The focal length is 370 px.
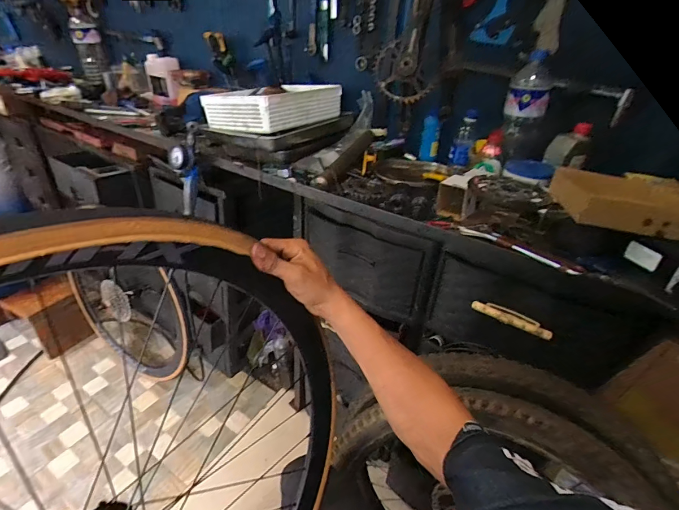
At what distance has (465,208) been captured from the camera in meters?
0.754

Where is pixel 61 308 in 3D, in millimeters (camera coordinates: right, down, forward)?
(-1162, 223, 1531)

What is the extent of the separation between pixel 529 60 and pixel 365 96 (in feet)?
1.410

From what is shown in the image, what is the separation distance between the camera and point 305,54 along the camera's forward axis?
112.8 centimetres

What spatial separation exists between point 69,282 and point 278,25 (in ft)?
4.089

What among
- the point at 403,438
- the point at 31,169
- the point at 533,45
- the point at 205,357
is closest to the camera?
the point at 403,438

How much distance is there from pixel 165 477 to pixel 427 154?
4.073 feet

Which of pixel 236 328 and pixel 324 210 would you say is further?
pixel 236 328

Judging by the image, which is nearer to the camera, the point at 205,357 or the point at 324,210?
the point at 324,210

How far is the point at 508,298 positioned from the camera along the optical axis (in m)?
0.741

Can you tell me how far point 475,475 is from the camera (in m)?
0.348

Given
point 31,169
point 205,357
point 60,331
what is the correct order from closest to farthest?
point 205,357 → point 60,331 → point 31,169

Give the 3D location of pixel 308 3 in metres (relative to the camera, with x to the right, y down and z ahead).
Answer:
(-0.091, -0.730, 1.065)

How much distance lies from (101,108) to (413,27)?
3.734ft

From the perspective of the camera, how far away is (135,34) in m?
1.437

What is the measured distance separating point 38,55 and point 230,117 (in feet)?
5.667

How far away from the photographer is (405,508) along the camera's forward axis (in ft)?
3.323

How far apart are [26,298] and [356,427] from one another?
1.423 metres

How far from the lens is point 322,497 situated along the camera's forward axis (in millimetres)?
603

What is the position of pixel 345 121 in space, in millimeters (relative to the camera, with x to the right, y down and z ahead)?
(19, -397, 1094)

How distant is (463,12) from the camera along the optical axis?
86.4 centimetres

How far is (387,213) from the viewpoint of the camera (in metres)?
0.739
